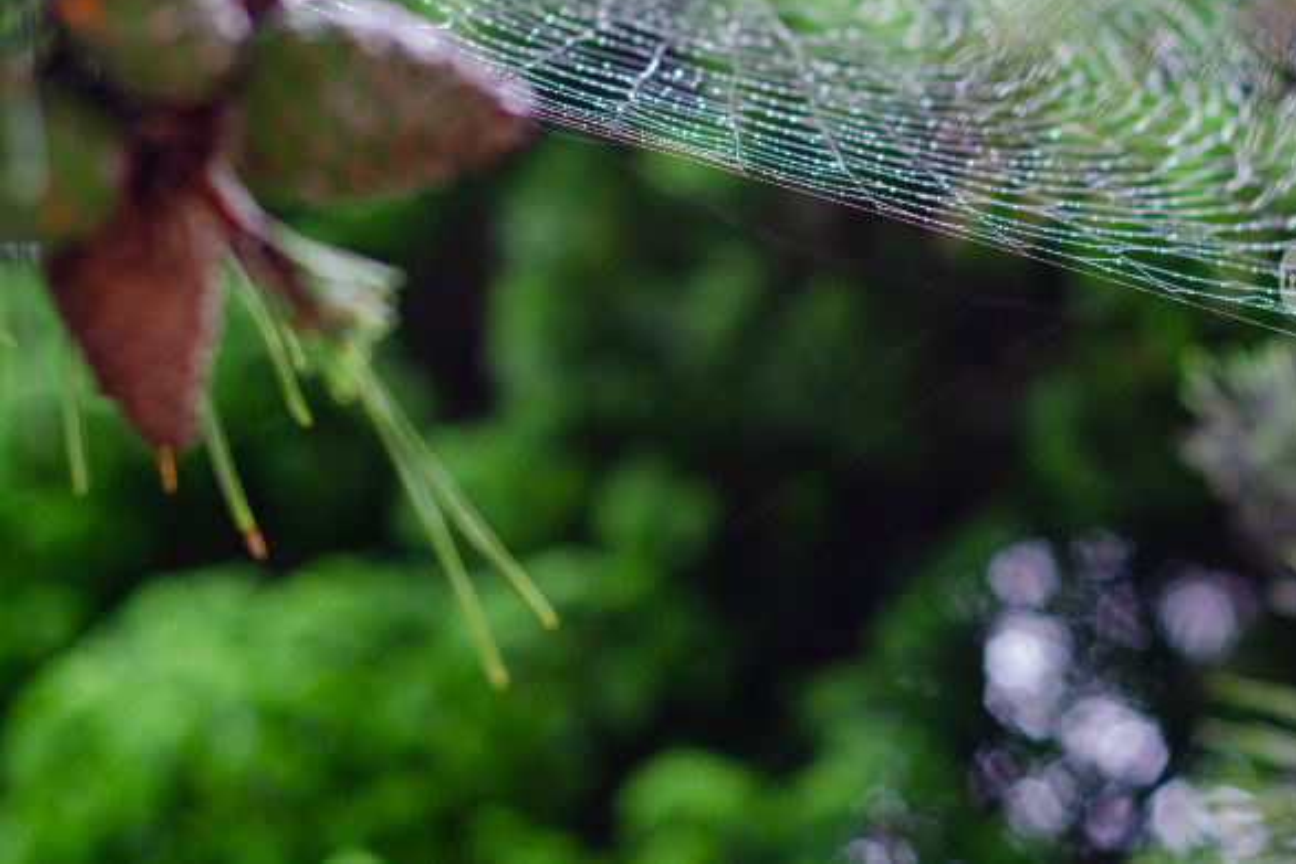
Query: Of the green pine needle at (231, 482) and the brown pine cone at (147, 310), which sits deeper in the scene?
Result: green pine needle
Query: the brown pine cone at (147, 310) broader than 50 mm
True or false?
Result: false
